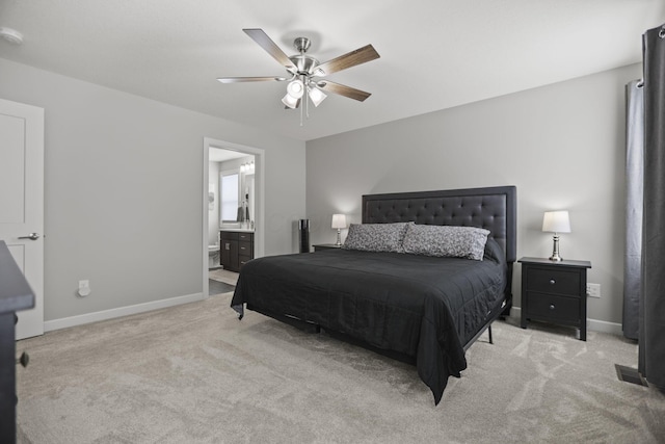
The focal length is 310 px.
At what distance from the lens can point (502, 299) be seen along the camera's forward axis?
3.11 metres

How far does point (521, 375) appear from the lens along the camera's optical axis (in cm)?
218

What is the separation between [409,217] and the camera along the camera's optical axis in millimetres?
4211

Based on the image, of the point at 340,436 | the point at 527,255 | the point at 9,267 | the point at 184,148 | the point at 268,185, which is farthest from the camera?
the point at 268,185

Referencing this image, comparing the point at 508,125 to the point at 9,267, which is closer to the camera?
the point at 9,267

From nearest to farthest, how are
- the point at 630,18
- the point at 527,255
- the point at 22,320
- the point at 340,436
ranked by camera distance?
1. the point at 340,436
2. the point at 630,18
3. the point at 22,320
4. the point at 527,255

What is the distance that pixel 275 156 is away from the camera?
204 inches

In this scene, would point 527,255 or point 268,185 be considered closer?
point 527,255

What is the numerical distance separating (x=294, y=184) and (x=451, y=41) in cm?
354

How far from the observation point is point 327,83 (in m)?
2.69

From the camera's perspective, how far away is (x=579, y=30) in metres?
2.35

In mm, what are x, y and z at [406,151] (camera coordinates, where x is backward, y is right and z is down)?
(-4387, 1039, -988)

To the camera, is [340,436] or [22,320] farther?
[22,320]

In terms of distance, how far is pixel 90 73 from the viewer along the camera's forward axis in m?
3.03

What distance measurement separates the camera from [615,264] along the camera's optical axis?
2.97 meters

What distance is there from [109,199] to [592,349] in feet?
15.8

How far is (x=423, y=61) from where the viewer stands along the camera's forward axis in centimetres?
280

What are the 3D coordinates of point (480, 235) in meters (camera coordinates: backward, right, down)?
(-3.20, 1.51, 0.14)

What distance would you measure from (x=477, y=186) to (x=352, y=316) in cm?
248

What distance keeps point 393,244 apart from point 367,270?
1.33 metres

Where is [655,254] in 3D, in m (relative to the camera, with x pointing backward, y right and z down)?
(-1.80, 1.85, 0.18)

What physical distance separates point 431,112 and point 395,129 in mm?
560

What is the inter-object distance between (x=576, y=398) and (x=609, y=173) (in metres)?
2.20
